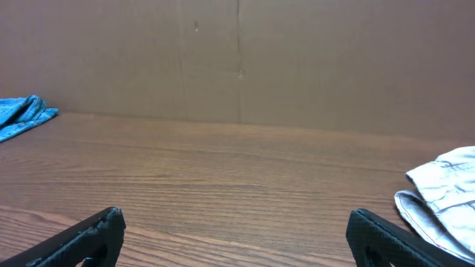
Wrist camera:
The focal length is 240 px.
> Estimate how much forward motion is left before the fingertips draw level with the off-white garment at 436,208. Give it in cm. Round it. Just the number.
16
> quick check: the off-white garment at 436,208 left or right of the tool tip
right
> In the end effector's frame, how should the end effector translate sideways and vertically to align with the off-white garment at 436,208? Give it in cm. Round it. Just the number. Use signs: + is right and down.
25, 14
